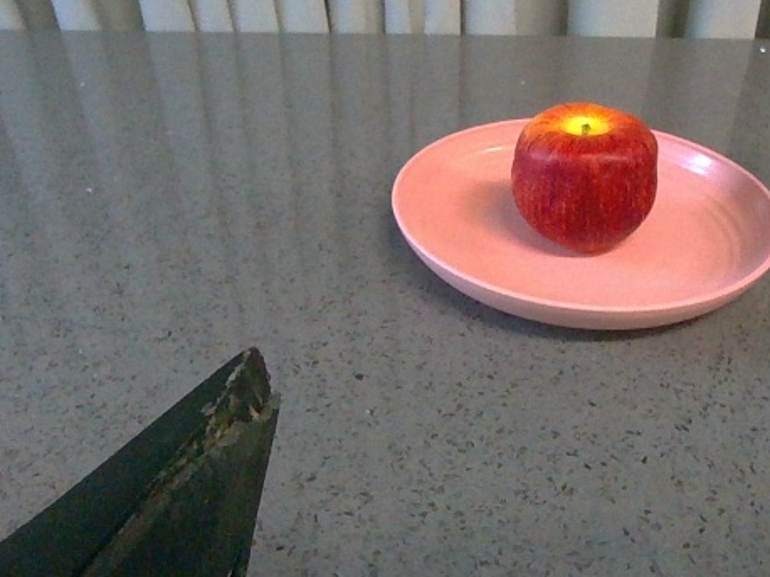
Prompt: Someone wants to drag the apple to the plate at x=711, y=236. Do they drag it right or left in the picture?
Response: right

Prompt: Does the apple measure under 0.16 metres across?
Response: Yes.

